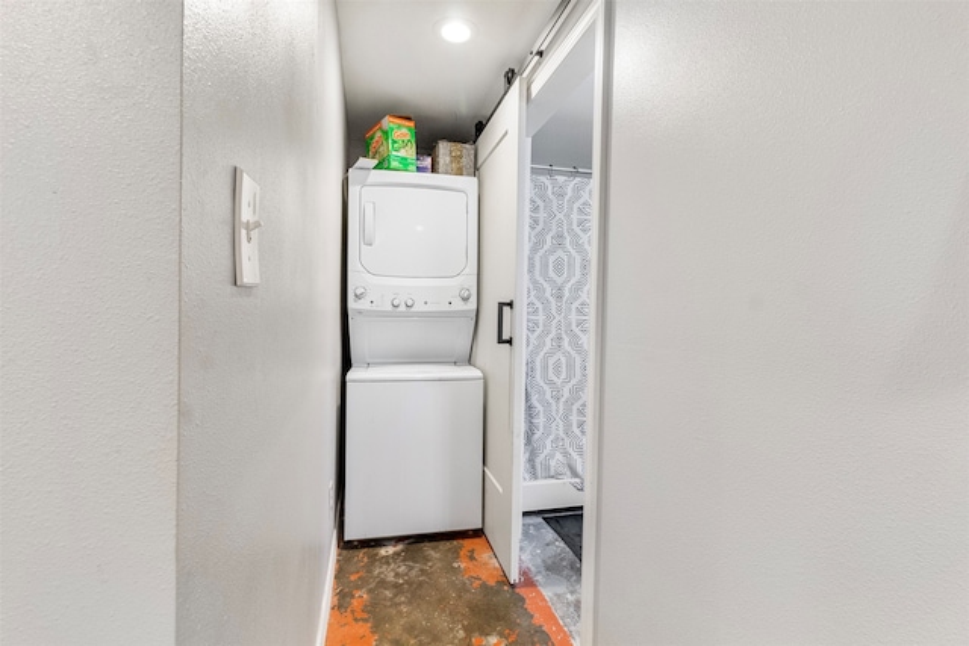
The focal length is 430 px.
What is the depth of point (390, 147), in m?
2.24
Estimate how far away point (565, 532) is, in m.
2.34
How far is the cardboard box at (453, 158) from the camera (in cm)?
238.1
